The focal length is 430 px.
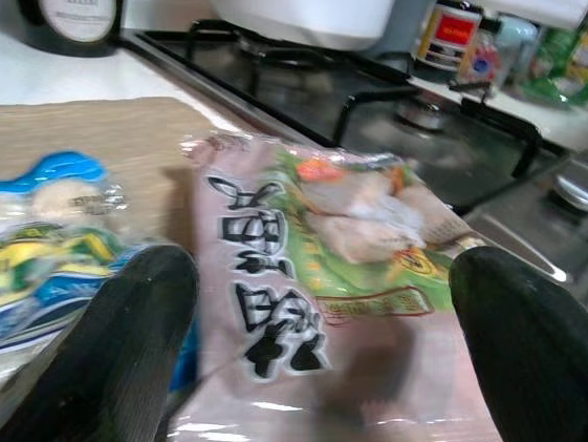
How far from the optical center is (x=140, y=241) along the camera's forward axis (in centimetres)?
15.6

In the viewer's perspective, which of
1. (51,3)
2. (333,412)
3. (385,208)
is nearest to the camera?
(333,412)

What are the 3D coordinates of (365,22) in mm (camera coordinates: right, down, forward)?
(66, -184, 398)

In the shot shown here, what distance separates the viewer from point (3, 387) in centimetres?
9.5

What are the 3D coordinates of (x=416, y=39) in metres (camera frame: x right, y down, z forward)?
(0.167, -0.247, 0.585)

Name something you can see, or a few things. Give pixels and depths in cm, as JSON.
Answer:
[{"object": "pink bag", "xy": [316, 282], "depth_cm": 14.0}, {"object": "blue packet", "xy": [21, 218], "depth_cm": 14.6}]

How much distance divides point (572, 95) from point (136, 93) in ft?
1.928

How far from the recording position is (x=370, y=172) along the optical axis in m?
0.224

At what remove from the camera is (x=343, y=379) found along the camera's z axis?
10.8 cm

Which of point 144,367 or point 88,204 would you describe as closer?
point 144,367

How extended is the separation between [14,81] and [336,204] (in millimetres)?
265

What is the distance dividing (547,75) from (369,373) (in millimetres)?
647

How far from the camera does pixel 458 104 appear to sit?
1.235ft

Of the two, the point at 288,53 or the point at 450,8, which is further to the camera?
the point at 450,8

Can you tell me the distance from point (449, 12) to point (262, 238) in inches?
21.28

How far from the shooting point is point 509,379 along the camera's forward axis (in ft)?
0.248

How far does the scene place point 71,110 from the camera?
27.4cm

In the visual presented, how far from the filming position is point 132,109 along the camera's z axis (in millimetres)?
295
